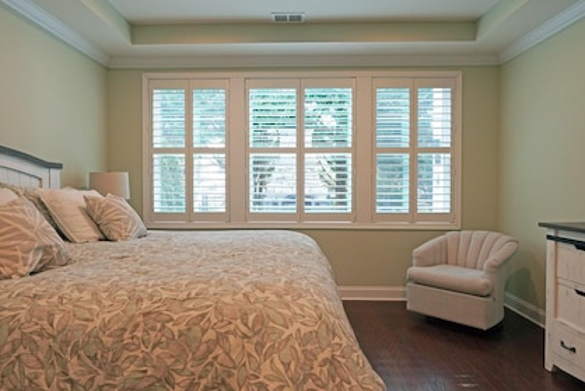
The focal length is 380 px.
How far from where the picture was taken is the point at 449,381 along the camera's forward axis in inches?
93.9

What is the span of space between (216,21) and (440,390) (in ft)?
11.6

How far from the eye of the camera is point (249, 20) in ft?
11.8

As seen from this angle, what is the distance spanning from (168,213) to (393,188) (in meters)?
2.49

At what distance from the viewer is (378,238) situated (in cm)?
413

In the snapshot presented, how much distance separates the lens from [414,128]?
13.4ft

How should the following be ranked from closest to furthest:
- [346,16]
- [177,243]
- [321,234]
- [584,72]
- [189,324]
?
[189,324] → [177,243] → [584,72] → [346,16] → [321,234]

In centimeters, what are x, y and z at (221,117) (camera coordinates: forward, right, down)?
(413, -78, -86)

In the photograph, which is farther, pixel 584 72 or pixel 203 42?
pixel 203 42

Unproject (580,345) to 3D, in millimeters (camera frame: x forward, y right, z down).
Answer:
(2276, 1711, 891)

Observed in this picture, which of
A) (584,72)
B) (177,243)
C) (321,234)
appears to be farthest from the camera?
(321,234)

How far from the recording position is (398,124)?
13.5 ft

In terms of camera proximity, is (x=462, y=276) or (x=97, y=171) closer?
(x=462, y=276)

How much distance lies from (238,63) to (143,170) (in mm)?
1566

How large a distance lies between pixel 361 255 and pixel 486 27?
8.18 feet

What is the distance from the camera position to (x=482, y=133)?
161 inches

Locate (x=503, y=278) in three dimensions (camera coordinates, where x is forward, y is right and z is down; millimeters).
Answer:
(3227, 1781, 698)

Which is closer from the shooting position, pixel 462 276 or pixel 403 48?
pixel 462 276

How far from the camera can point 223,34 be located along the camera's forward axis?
3662 mm

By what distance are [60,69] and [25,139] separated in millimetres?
800

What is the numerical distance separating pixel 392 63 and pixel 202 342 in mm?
3678

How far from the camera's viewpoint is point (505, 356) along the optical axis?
2.75 m

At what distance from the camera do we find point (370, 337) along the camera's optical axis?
122 inches
